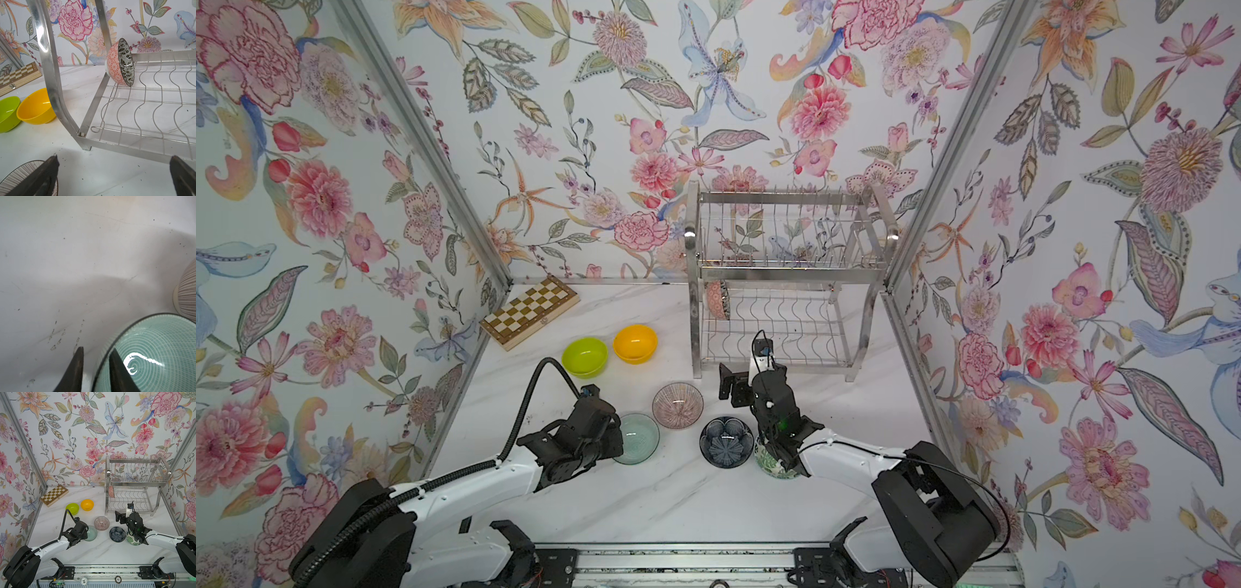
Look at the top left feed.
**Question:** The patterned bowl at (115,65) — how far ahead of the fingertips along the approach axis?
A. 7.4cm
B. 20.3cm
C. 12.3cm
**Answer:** B

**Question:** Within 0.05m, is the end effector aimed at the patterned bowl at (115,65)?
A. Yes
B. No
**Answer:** A

